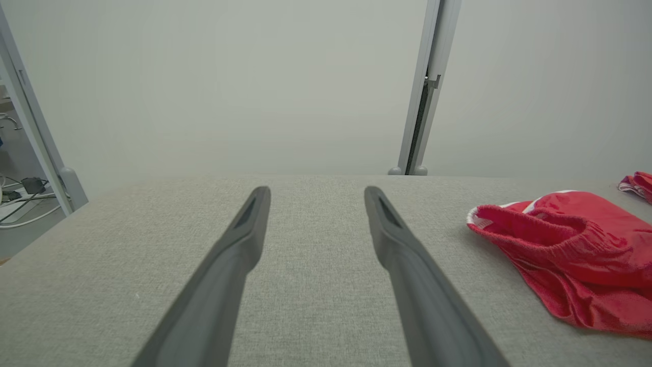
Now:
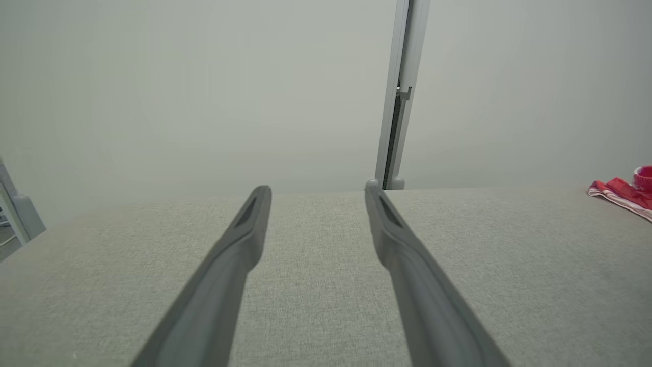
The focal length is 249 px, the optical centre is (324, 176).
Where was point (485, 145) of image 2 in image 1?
[514, 136]
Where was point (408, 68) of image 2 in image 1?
[439, 55]
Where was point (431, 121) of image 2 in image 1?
[459, 110]
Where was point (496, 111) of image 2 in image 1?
[528, 102]
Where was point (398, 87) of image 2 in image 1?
[426, 77]
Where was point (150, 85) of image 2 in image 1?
[187, 67]
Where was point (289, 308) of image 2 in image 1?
[321, 269]
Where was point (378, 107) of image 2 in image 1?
[405, 94]
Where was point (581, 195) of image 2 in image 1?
[611, 189]
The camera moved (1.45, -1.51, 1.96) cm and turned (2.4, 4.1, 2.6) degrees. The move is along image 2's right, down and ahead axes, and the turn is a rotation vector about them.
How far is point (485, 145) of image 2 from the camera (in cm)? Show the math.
Match in image 1: (514, 136)
Lens distortion: small
Corrected for the turn = (514, 136) rotated by (-2.4, -4.1, -2.6) degrees = (485, 141)
Shift in y = 141 - 145 = -4 px, too small to triangulate
Depth by eye ≈ 74.9 cm
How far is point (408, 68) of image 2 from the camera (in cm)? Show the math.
Match in image 1: (439, 55)
Lens distortion: small
Corrected for the turn = (439, 55) rotated by (-2.4, -4.1, -2.6) degrees = (411, 66)
Shift in x = 411 - 408 = 3 px, too small to triangulate
Depth by eye ≈ 63.0 cm
